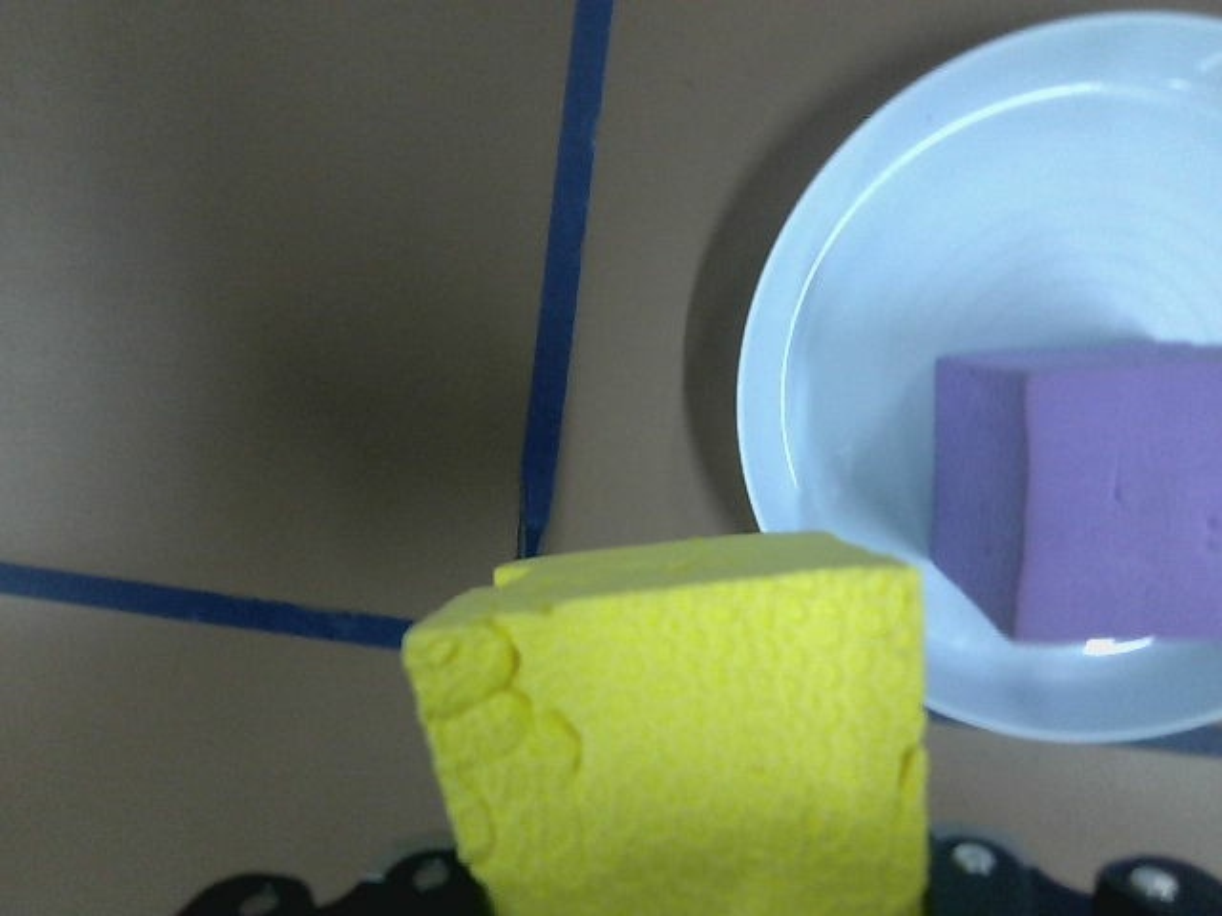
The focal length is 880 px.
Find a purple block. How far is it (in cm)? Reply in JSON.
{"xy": [1079, 457], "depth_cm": 19.1}
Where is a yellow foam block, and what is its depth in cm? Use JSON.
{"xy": [676, 729], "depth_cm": 10.8}
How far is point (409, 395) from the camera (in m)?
0.255
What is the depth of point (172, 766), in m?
0.276
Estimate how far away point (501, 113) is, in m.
0.243
